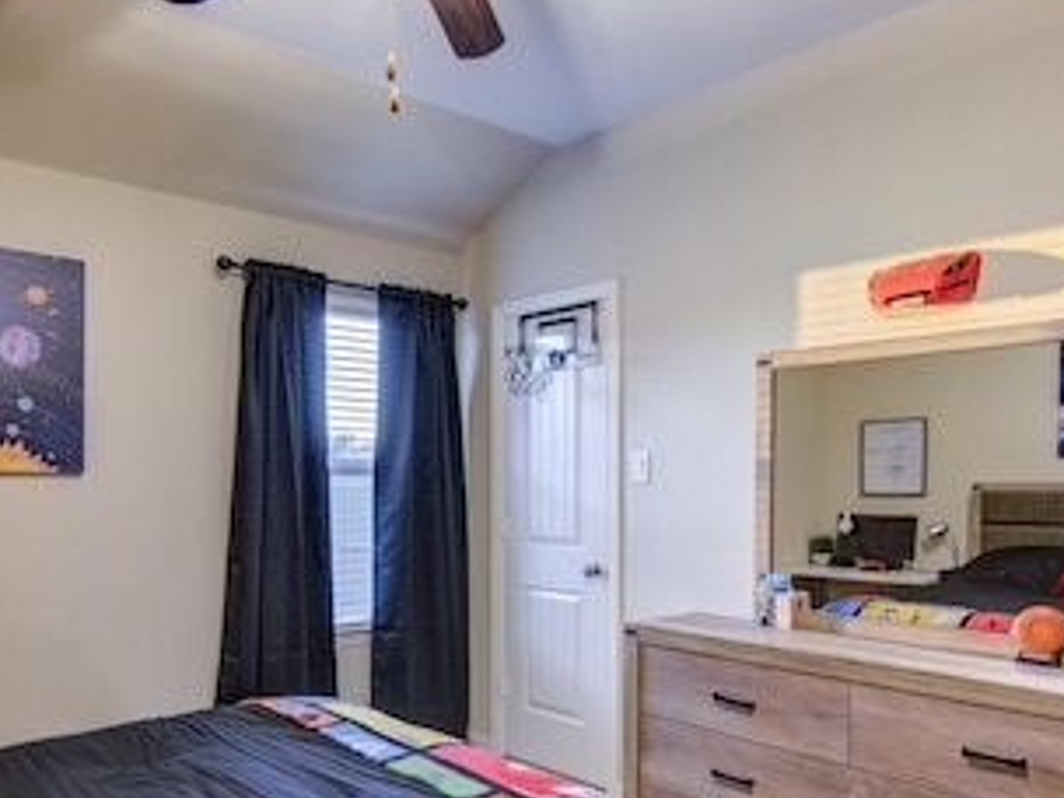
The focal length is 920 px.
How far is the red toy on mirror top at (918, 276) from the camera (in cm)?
265.0
